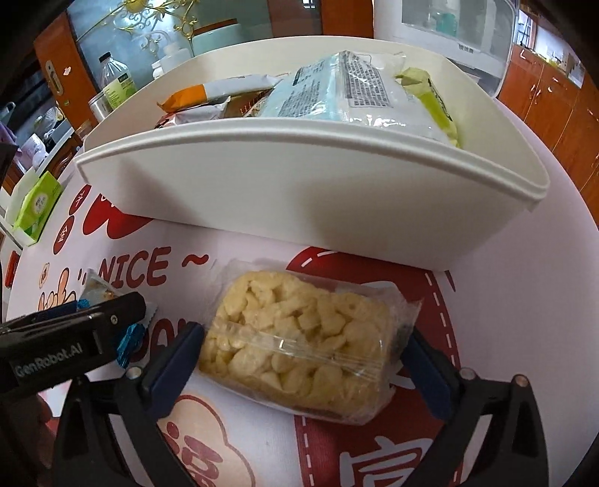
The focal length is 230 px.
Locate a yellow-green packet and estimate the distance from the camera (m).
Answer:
(434, 101), 0.108 m

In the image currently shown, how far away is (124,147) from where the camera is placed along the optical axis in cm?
8.1

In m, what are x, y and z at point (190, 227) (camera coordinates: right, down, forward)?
(-0.083, -0.023, 0.159)

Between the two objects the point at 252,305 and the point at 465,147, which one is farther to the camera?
the point at 465,147

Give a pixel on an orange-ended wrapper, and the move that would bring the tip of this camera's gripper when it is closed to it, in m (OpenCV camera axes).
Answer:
[195, 96], offset (-0.094, -0.180, 0.021)

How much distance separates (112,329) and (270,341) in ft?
0.30

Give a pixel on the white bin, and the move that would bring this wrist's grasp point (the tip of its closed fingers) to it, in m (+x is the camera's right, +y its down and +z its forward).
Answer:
(300,180), offset (-0.001, -0.066, -0.045)

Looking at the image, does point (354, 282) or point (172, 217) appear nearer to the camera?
point (354, 282)

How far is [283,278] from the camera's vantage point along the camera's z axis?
0.349ft

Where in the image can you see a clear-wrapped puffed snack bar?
(300,337)

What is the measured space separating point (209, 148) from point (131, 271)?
0.13 metres

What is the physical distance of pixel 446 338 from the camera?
106 mm

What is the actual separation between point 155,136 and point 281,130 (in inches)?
2.35

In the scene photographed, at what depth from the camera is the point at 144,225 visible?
167mm

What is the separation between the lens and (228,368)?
0.289 feet

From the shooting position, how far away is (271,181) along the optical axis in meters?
0.09

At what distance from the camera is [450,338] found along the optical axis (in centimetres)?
10.6

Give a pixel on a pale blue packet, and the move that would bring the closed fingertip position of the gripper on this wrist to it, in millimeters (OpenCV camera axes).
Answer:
(337, 90), offset (21, -137, -20)

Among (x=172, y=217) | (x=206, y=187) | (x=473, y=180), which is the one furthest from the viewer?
(x=172, y=217)

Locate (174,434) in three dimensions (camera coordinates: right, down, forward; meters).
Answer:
(-0.075, 0.106, 0.091)

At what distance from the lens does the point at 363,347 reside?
0.08 meters

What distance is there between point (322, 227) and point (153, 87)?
0.25 m
